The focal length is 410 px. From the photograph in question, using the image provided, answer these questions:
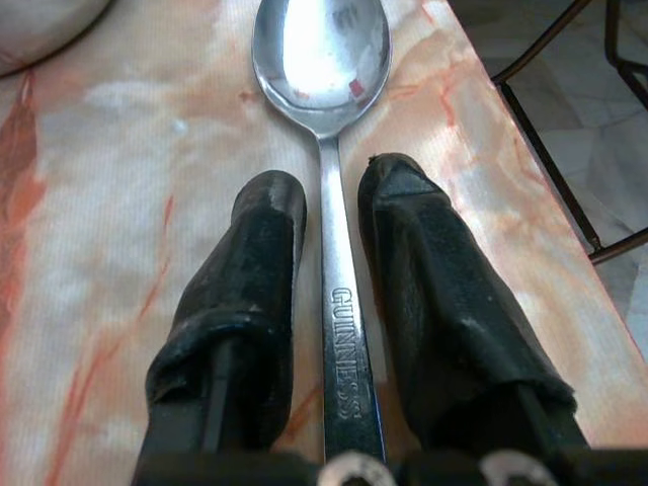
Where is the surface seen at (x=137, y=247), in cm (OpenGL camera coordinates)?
(-4.9, -0.2, -11.0)

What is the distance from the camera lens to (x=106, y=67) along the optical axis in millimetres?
146

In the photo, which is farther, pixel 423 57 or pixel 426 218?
pixel 423 57

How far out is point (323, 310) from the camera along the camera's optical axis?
9.0cm

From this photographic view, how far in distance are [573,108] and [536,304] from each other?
103.3 cm

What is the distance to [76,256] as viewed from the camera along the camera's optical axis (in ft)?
0.36

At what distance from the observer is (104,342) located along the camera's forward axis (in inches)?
3.88

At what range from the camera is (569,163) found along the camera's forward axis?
0.87m

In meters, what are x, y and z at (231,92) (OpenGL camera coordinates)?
(-0.029, 0.047, -0.132)

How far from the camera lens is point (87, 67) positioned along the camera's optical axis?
147 mm

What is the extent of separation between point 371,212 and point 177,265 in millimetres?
51

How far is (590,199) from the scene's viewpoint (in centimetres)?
83.5

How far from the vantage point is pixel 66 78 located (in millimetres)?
146

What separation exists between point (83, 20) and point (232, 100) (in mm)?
71

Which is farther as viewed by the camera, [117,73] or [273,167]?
[117,73]

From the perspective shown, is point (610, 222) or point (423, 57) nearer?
point (423, 57)

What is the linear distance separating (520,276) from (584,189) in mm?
903

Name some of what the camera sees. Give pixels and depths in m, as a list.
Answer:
- steel spoon (322, 61): 0.135 m
